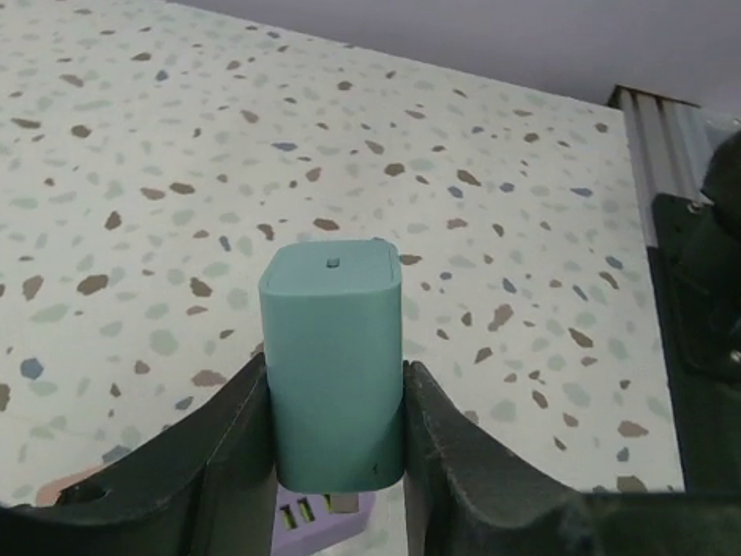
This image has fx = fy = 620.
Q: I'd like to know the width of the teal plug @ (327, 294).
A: 0.026 meters
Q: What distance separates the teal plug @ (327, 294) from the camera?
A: 0.111 meters
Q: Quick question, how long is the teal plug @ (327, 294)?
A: 0.052 meters
